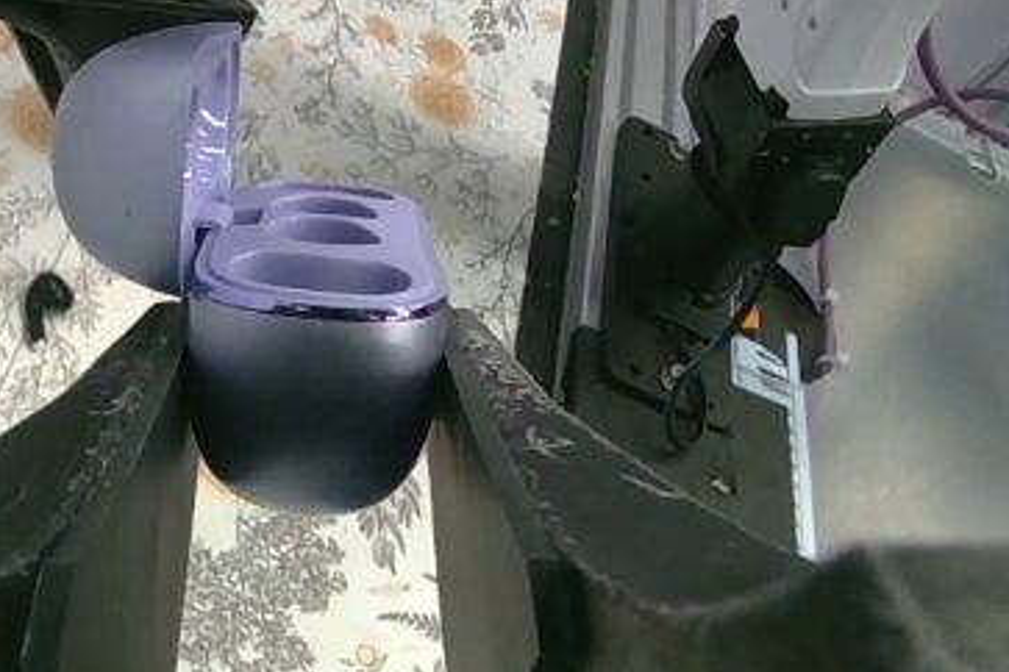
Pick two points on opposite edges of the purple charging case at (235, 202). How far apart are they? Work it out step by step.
Physical span ~ 5.6 cm
Opposite edges: (138, 36), (400, 482)
Apparent span = sqrt((400 - 138)**2 + (482 - 36)**2) = 517 px
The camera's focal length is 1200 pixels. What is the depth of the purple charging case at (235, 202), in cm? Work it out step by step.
Distance = focal length * physical span / apparent span = 1200 * 5.6 / 517 = 13.0 cm
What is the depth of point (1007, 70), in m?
0.849
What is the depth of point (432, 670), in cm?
43.8
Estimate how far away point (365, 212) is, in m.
0.138
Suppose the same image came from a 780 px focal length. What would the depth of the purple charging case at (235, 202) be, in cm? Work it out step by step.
Distance = focal length * physical span / apparent span = 780 * 5.6 / 517 = 8.4 cm
